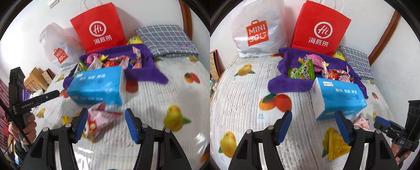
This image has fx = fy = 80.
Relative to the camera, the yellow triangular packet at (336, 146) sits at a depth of 14 cm.
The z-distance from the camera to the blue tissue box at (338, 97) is 17 cm.
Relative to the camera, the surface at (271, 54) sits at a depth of 29 cm.
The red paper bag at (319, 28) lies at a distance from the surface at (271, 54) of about 23 cm.
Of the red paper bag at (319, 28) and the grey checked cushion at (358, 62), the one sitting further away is the grey checked cushion.
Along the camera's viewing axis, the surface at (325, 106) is 15 cm out.
